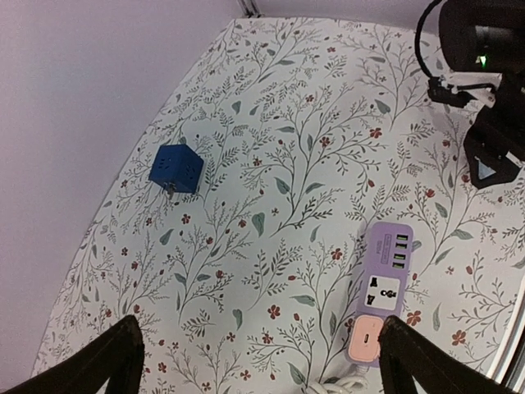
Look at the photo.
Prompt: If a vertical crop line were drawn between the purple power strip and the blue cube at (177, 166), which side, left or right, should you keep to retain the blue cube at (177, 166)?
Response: left

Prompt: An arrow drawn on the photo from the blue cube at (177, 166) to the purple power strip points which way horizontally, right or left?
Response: right

